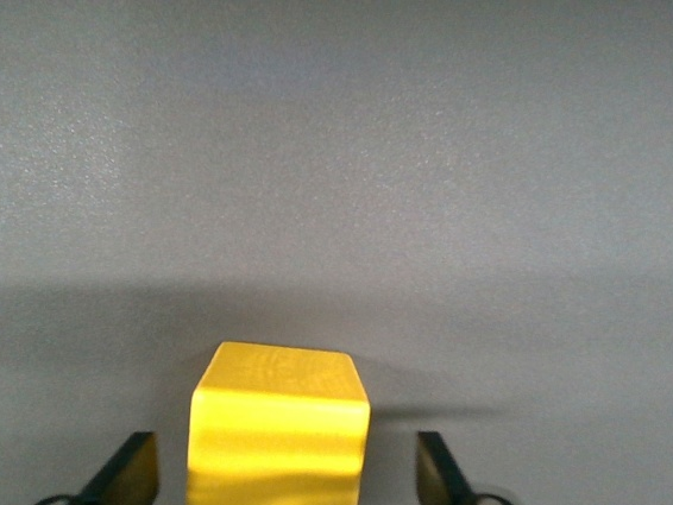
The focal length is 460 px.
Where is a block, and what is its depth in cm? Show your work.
Position in the image: (278, 412)
Opposite edges: (189, 445), (363, 456)
Apparent size = sqrt((363 - 189)^2 + (456 - 445)^2) = 174 px
Real size: about 4.8 cm
Distance = focal length * real size / apparent size = 460 * 4.8 / 174 = 12.7 cm
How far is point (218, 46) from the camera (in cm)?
15.7
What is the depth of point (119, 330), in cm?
16.9
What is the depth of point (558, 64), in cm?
16.3
